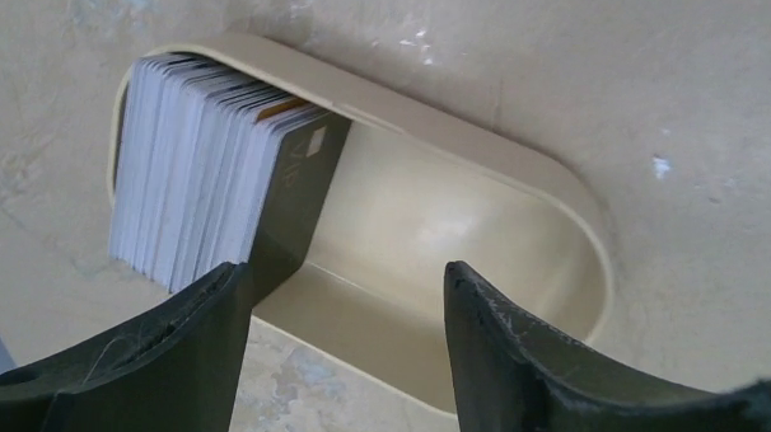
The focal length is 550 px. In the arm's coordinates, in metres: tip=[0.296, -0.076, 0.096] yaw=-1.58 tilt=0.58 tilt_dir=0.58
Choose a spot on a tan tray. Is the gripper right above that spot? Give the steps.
Tan tray: at (447, 195)
Where the gripper would land: (424, 176)
Error right in the image: about 0.010 m
Error up in the image: about -0.007 m
Image right, in the arm's axes = (cos(yaw), sin(yaw)) = (cos(-1.58), sin(-1.58)) = (-0.009, -1.000)
Image up, in the arm's axes = (-sin(yaw), cos(yaw)) = (1.000, -0.009)
Move = error right * image right + error up * image up = 0.010 * (-0.009, -1.000) + (-0.007) * (1.000, -0.009) = (-0.007, -0.010) m
Target = tip + move = (0.296, -0.076) + (-0.007, -0.010) = (0.289, -0.086) m
Distance to move = sqrt((-0.007)^2 + (-0.010)^2) = 0.012 m
Lined up (within 0.02 m)? 0.012 < 0.02, so yes
